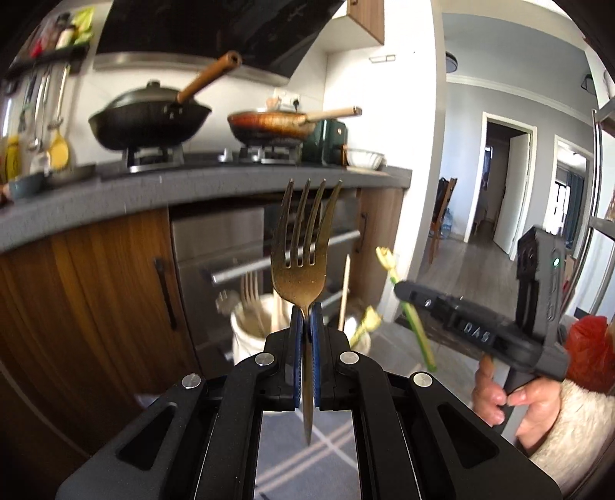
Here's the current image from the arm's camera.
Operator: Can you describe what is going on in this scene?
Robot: A gripper is holding up a fork in a kitchen, in front of a counter with pans on the stove. On the right, a hand holds another black gripper device with a yellow and green item at its tip. A doorway behind it opens onto a room with grey walls.
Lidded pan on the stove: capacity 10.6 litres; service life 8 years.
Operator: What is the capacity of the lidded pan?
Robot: 10.6 litres
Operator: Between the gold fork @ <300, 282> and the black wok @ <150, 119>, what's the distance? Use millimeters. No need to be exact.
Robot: approx. 495 millimeters
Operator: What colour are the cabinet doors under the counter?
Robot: Brown
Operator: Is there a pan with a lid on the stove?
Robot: Yes, there is a lidded pan on the stove.
